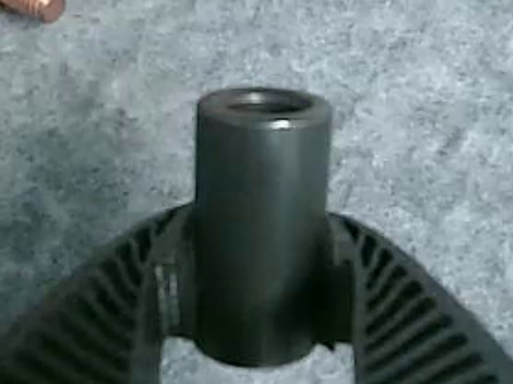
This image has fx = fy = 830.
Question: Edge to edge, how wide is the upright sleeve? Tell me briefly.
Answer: 0.7 in wide.

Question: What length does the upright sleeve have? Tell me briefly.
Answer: It's 1.6 in long.

